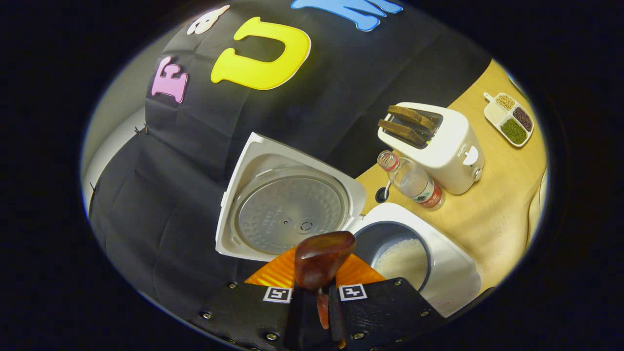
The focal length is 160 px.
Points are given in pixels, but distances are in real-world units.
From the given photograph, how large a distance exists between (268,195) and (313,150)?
402mm

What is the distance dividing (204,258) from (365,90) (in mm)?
1237

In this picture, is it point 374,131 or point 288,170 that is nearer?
point 288,170

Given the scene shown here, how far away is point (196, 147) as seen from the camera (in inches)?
22.63

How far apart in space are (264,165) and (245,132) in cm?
45.4

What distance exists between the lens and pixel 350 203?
0.880 feet

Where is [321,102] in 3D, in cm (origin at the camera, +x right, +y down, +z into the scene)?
(2.5, -26.7, 43.2)

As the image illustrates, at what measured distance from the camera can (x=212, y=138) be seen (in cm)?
56.7

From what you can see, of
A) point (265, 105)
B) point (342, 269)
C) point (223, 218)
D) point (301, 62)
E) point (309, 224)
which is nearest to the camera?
point (342, 269)

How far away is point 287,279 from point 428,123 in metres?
0.30

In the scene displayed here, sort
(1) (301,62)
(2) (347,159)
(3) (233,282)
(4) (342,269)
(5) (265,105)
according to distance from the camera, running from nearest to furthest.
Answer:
(3) (233,282), (4) (342,269), (1) (301,62), (5) (265,105), (2) (347,159)

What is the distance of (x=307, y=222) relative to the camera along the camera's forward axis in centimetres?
24.4

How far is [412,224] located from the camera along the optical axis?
0.19m

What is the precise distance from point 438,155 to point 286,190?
0.23 metres

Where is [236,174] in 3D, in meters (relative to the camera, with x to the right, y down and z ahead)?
(-0.087, -0.006, 0.165)

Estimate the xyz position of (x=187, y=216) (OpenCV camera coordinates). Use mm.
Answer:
(-698, 236, 642)

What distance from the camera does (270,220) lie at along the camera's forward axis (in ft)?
0.70

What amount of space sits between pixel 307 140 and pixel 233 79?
37.2cm

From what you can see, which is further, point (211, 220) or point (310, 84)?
point (211, 220)

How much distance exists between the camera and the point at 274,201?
20.4 centimetres

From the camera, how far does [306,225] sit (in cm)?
24.5

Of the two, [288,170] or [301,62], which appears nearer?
[288,170]

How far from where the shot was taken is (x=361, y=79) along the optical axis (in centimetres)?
35.3
